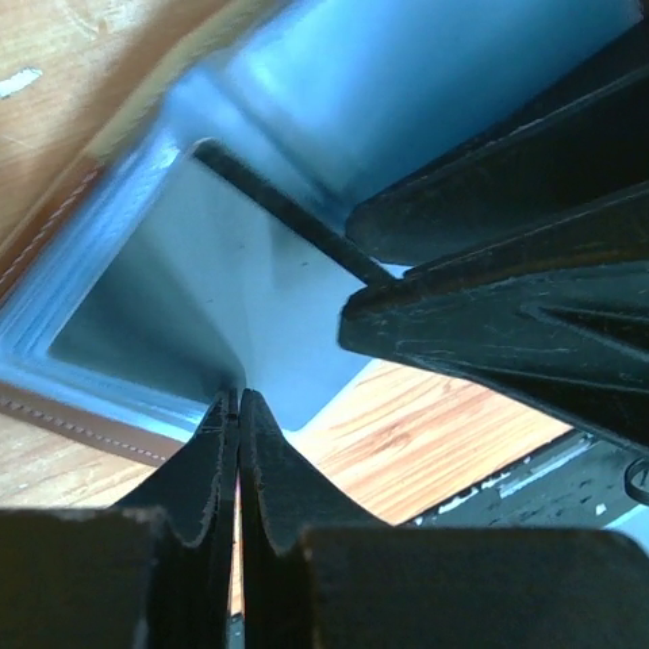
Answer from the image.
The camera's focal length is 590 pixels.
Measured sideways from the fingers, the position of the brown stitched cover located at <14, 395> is 0.052 meters to the left.
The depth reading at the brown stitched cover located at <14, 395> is 0.136 meters.
